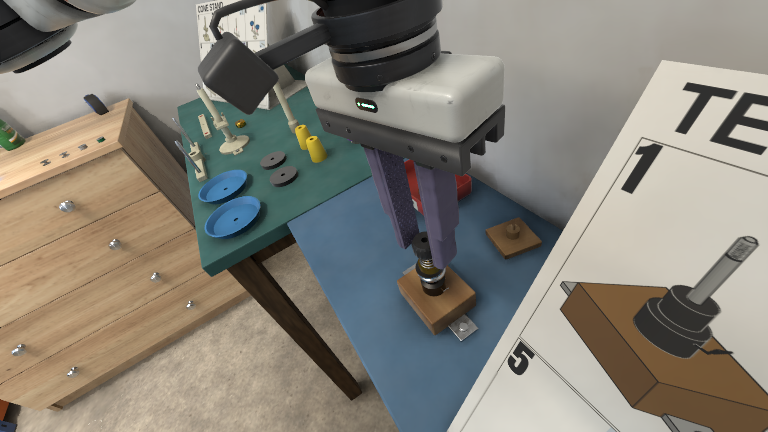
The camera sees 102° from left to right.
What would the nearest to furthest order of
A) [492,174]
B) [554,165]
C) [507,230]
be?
[554,165], [507,230], [492,174]

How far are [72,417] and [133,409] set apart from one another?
278 mm

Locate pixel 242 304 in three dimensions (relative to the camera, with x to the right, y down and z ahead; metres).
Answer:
(-0.663, 0.415, 1.471)

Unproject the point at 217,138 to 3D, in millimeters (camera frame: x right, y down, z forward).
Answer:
(-466, -217, 879)

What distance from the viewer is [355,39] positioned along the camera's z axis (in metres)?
0.151

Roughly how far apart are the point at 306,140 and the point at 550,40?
0.470 meters

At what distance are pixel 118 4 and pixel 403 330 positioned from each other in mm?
366

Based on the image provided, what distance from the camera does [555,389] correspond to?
184mm

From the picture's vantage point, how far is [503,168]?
1.469ft

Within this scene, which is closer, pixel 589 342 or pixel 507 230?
pixel 589 342

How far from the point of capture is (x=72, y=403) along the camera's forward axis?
130.0 centimetres

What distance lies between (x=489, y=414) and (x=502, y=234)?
229 millimetres

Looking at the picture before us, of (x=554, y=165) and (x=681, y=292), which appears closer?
(x=681, y=292)

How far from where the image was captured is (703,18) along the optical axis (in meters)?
0.202

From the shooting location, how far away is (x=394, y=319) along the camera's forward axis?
36.7 centimetres

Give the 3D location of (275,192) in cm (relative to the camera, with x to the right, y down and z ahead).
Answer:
(-21.3, -4.6, 61.6)

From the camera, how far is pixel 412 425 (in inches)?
11.32

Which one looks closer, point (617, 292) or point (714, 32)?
point (617, 292)

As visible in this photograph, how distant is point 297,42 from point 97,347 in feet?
5.289

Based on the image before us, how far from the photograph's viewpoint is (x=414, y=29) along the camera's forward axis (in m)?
0.154

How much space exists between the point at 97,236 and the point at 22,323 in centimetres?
39.2

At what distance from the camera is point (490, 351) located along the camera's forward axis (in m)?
0.318

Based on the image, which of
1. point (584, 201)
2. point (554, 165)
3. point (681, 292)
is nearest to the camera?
point (681, 292)
